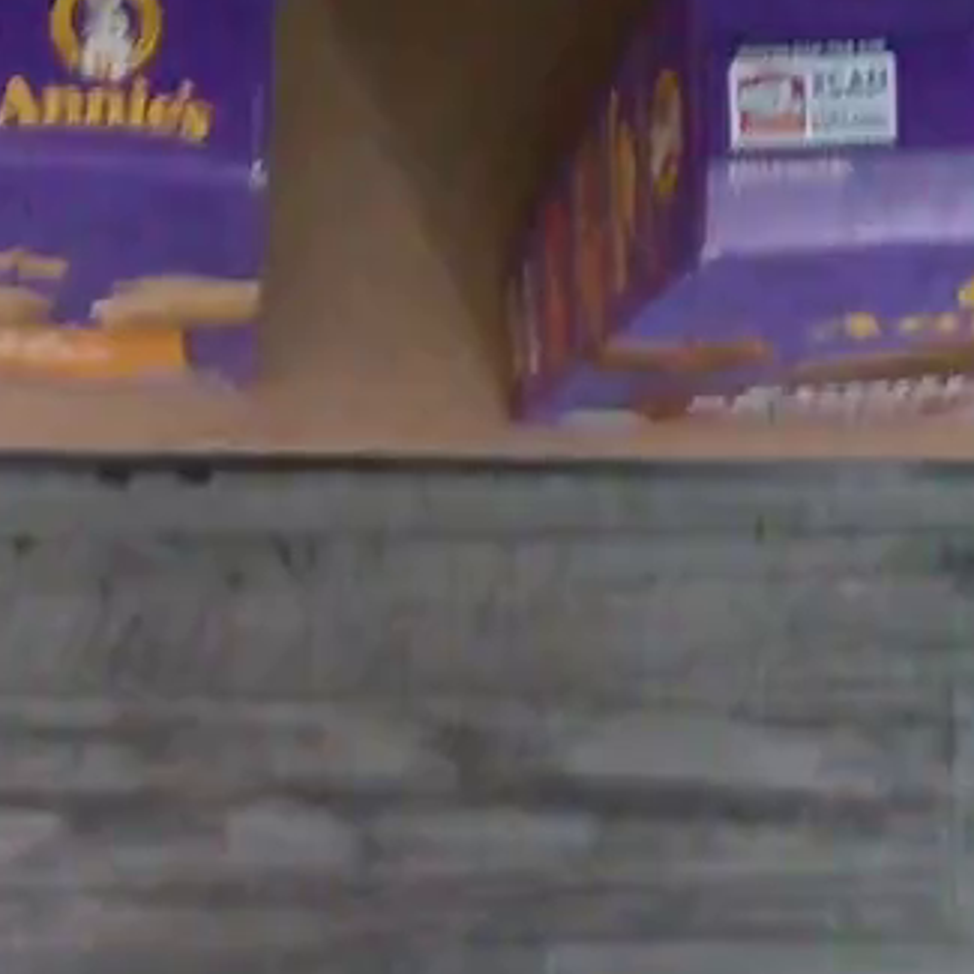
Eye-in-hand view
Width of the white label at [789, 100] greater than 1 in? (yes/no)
No
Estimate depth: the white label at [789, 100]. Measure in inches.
Around 10.7 in.
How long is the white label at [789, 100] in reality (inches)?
Roughly 1.0 in.
